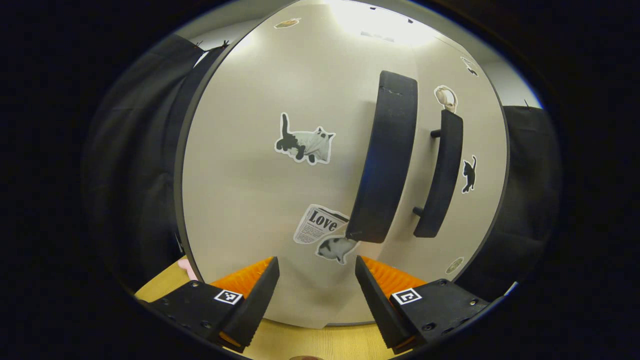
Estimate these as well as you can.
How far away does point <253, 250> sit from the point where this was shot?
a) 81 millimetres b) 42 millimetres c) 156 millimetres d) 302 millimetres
c
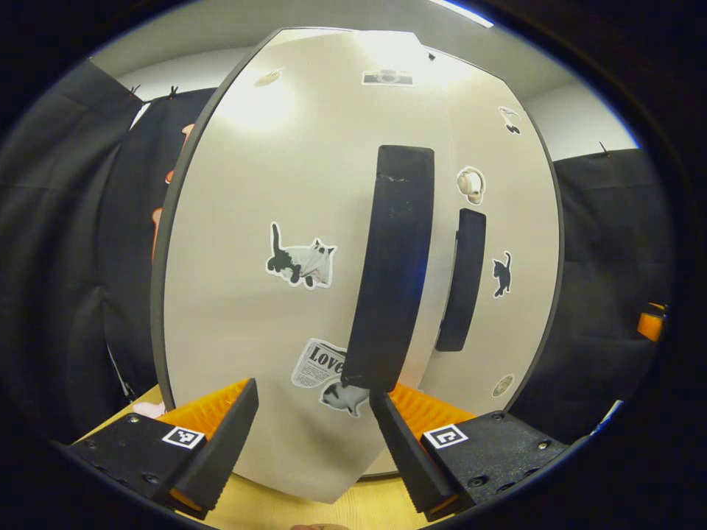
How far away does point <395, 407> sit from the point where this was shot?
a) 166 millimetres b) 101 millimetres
b
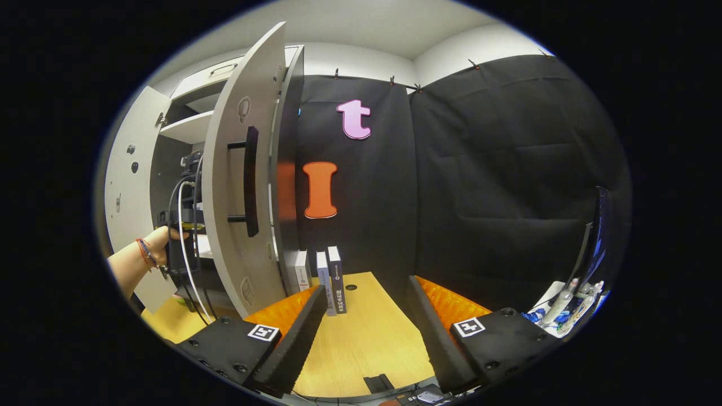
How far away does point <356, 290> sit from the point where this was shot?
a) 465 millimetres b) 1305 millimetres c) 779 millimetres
c
